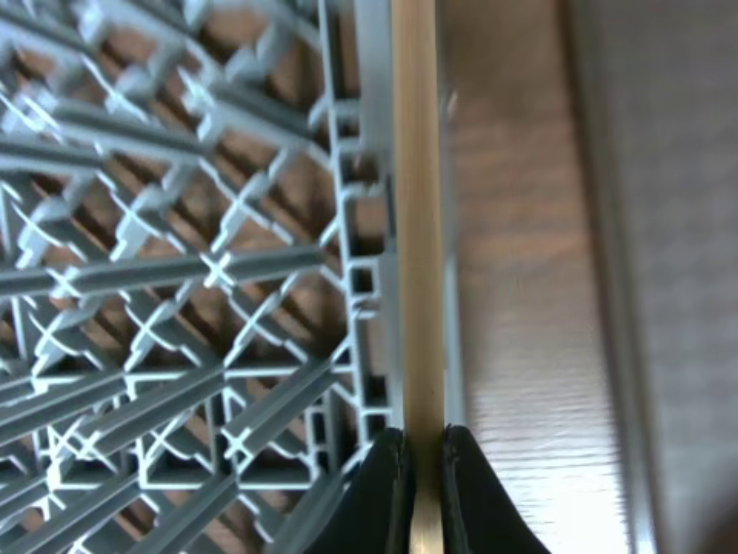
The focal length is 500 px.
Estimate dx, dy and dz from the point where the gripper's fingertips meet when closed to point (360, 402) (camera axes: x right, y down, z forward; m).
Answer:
(-0.011, 0.023, 0.132)

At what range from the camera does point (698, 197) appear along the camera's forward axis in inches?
7.76

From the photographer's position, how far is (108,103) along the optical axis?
0.24 meters

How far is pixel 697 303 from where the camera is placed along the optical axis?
20.1cm

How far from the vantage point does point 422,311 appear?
0.297 feet

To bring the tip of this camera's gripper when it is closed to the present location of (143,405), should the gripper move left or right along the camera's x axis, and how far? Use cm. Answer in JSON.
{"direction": "left", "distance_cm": 9.1}

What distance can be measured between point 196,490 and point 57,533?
0.188 ft

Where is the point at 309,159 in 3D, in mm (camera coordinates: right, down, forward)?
(-27, -54, 232)

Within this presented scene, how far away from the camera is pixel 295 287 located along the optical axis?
0.24 m

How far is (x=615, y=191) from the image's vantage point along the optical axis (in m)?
0.21

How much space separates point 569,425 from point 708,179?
0.400ft

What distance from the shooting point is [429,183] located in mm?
87

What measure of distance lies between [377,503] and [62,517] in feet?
0.75

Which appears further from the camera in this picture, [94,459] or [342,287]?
[94,459]

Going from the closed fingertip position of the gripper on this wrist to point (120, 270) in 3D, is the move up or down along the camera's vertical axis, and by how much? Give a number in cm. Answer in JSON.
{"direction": "up", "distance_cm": 3.6}

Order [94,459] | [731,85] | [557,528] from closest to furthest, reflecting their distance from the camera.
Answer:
[731,85], [557,528], [94,459]

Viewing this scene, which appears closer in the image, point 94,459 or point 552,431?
point 552,431

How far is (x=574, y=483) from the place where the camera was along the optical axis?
0.22m

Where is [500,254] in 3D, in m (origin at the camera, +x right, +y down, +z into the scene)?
(0.060, -0.010, 0.222)

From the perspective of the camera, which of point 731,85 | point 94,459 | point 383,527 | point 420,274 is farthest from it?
point 94,459

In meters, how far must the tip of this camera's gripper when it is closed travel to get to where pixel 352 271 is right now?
0.14

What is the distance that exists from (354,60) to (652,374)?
19.1 cm

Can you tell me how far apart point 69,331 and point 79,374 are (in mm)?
22

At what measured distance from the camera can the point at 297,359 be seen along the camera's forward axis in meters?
0.24

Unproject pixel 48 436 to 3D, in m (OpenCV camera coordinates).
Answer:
(-0.164, 0.082, 0.271)

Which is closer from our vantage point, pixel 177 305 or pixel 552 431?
pixel 552 431

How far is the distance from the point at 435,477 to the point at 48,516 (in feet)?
0.87
